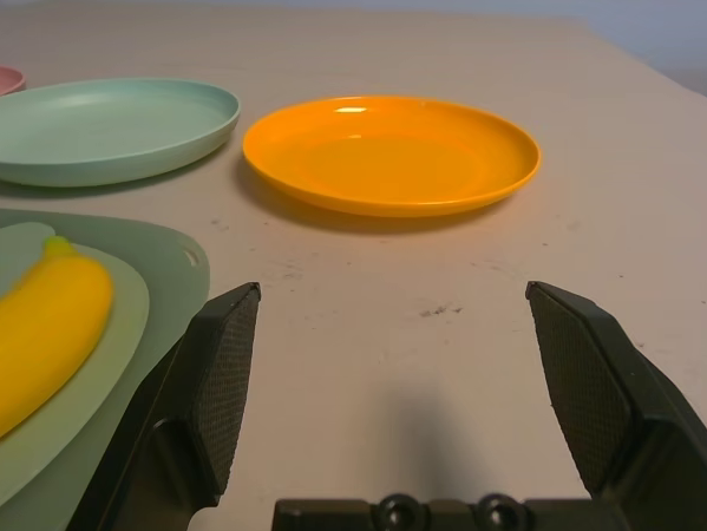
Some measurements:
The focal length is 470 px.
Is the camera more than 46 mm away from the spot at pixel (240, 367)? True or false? true
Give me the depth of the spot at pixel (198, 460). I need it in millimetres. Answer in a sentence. The camera sees the spot at pixel (198, 460) at a depth of 84 mm.
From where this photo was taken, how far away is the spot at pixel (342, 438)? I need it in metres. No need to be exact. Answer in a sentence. The spot at pixel (342, 438) sits 0.16 m from the camera.
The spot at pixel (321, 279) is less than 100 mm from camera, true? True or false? false
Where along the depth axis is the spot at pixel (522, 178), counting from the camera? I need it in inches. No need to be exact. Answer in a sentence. Relative to the camera, the spot at pixel (522, 178) sits at a depth of 11 in.
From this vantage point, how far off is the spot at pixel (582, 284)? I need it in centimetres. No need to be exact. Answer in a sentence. In camera coordinates, the spot at pixel (582, 284) has a depth of 23 cm.
